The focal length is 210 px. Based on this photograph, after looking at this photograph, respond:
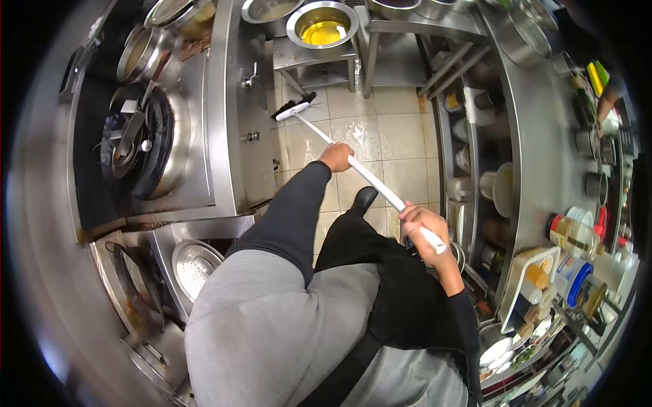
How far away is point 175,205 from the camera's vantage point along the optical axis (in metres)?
0.707

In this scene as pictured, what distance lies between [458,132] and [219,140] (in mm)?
1182

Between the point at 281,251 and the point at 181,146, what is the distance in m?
0.704

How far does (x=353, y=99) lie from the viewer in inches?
48.79

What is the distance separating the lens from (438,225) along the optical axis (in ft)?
1.093

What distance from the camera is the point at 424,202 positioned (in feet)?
4.258

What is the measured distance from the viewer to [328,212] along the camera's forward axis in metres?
1.380

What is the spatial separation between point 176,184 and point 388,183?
1195mm

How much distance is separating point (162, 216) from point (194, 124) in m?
0.400

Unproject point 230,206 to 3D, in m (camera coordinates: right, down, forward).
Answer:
(-0.299, -0.001, 0.602)

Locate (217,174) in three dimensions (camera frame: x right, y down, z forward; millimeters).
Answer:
(-348, -100, 592)

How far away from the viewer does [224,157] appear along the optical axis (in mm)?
578

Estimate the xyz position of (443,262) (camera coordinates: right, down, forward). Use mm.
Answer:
(212, 103, 331)

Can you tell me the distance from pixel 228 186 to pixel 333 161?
1.067 feet

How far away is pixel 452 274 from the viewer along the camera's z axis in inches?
13.22

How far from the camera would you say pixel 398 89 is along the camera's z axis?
118.4cm

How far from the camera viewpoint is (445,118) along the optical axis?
103.4 centimetres
